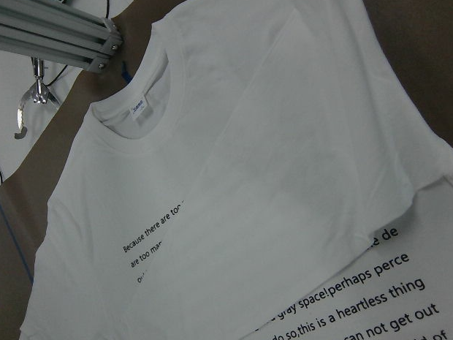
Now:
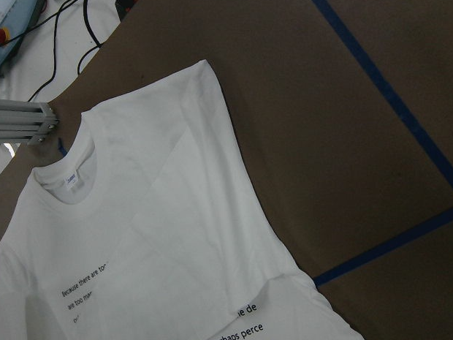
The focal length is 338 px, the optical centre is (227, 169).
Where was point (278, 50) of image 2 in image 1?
out of view
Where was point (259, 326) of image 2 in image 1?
[403, 256]
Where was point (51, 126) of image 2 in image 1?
[114, 47]
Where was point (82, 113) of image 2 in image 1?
[153, 24]
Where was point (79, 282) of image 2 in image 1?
[145, 232]
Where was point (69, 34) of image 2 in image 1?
out of view
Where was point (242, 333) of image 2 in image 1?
[377, 269]
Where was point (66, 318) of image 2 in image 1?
[128, 278]
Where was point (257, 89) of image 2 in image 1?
out of view
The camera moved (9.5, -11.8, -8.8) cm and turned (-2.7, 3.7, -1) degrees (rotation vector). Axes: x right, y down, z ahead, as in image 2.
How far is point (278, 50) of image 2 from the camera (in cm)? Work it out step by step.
In image 1: out of view, so can't triangulate
Estimated depth ≈ 35.6 cm
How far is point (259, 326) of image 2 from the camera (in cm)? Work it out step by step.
In image 1: (403, 256)
Lens distortion: small
With the camera's turn undone = (403, 256) rotated by (2.7, -3.7, 1) degrees = (373, 240)
Parallax in x = 373 − 259 = 114 px
Pixels from centre = 373 − 227 = 146 px
Depth = (focal length × move right − pixels from centre × move ahead) / parallax = (338 × 9.5 − 146 × (-8.8)) / 114 = (3211 − (-1284.8)) / 114 = 4495.8 / 114 = 39.4 cm
